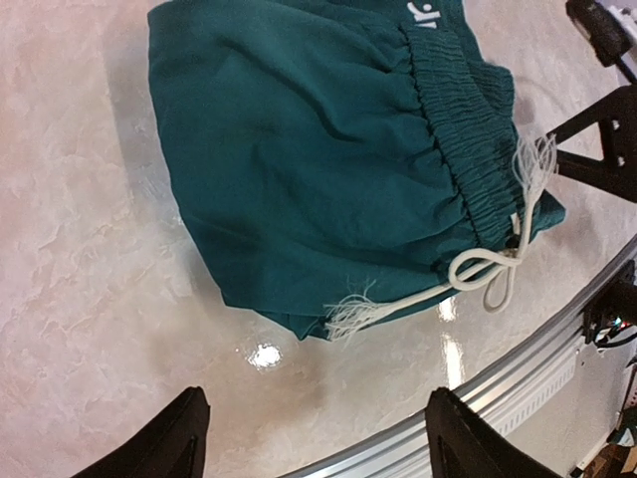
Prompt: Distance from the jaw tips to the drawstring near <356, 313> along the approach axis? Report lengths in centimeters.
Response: 9.3

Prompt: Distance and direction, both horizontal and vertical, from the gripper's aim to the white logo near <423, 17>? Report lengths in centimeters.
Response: right 9.0, then up 15.4

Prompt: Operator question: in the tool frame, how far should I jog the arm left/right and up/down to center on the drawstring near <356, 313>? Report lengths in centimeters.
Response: right 2.2, then down 3.5

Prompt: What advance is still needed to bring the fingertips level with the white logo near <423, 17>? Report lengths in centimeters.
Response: 23.6

